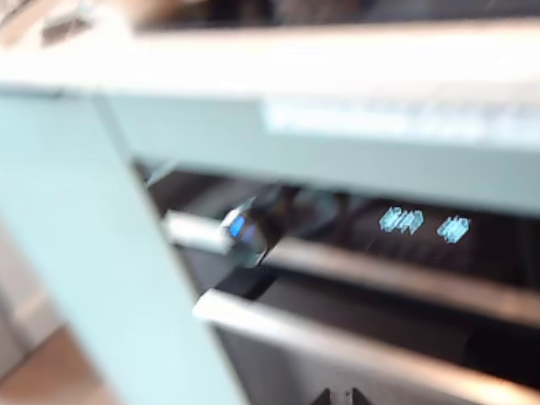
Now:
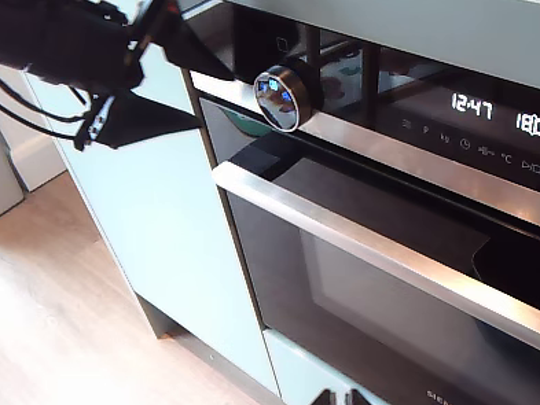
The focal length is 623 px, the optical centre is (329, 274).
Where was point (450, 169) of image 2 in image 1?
[397, 274]
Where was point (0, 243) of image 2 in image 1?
[9, 401]
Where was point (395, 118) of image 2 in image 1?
[343, 239]
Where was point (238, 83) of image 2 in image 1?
[208, 227]
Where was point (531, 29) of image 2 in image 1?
[430, 159]
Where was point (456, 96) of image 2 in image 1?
[387, 215]
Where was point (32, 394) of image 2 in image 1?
out of view
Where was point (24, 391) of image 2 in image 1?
out of view
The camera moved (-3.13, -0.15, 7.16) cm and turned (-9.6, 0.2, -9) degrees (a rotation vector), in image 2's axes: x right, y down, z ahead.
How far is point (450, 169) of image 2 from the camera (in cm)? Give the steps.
Same point in image 1: (397, 274)
Lens distortion: small
Corrected for the turn = (397, 274) rotated by (9.6, -0.2, 9) degrees = (403, 180)
Parallax in x = 403 - 450 = -47 px
Pixels from centre = 403 - 329 = 74 px
Depth = (focal length * move right - pixels from centre * move ahead) / parallax = (623 * (-3.13) - 74 * 7.16) / (-47) = (-1949.99 - 529.84) / (-47) = -2479.83 / (-47) = 52.8 cm
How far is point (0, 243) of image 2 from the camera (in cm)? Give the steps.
Same point in image 1: (9, 401)
Lens distortion: small
Corrected for the turn = (9, 401) rotated by (9.6, -0.2, 9) degrees = (3, 245)
Parallax in x = 3 - 0 = 3 px, too small to triangulate
Depth by eye ≈ 187.9 cm
